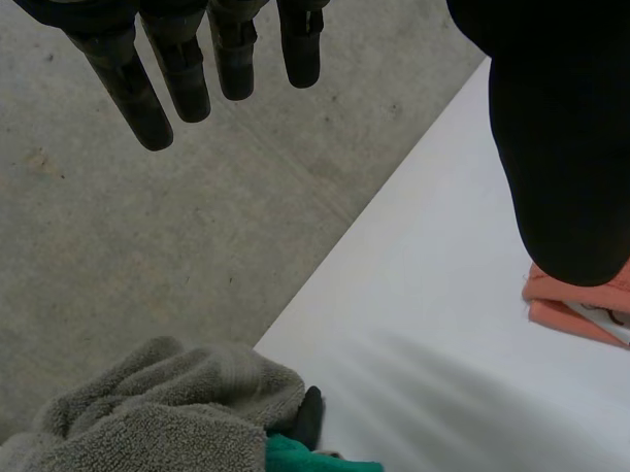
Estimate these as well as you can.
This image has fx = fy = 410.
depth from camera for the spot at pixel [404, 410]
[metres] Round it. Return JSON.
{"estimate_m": 0.31}
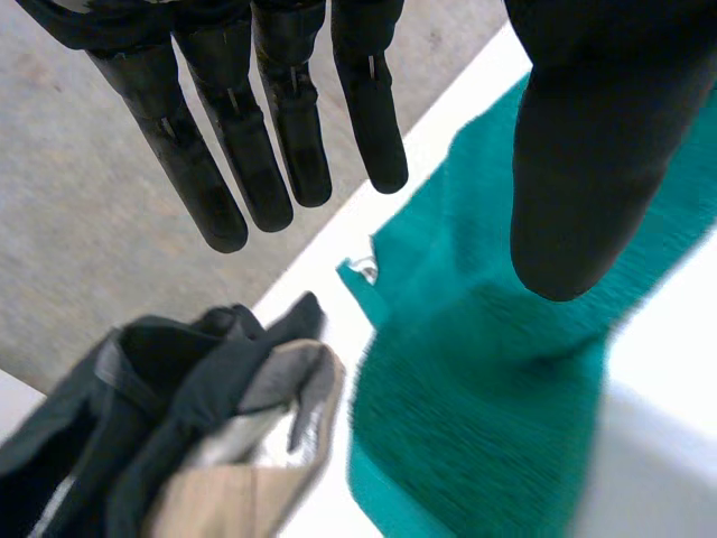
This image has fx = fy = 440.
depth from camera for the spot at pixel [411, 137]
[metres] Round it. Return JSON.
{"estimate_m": 0.68}
